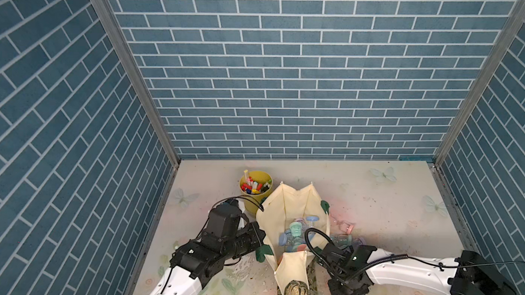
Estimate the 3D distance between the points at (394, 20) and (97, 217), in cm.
103.9
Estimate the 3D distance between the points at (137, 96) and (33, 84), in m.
0.41
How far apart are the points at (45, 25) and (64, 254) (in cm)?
52.6
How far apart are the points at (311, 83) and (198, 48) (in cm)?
38.9
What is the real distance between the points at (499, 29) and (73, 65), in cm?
121.6
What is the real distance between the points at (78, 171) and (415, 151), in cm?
122.8
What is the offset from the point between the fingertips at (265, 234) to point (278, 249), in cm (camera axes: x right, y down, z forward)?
2.9, 7.3, 14.1
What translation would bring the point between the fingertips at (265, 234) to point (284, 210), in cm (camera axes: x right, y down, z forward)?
4.8, -5.2, 19.3
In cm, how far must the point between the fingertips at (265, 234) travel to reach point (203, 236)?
22.9
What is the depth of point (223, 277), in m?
0.89
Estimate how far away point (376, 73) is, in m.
0.95
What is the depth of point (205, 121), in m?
1.11
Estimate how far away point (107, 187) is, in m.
0.82
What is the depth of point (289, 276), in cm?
77.1
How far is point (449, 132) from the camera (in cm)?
114.7
